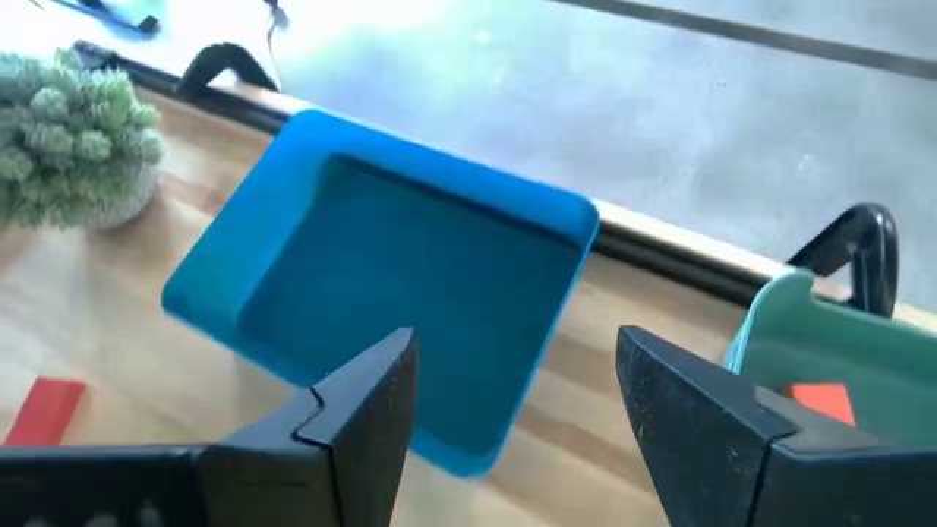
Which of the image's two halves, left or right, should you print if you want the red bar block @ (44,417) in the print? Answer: left
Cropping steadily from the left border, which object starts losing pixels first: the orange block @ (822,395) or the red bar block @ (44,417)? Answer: the red bar block
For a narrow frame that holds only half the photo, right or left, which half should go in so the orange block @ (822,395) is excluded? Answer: left
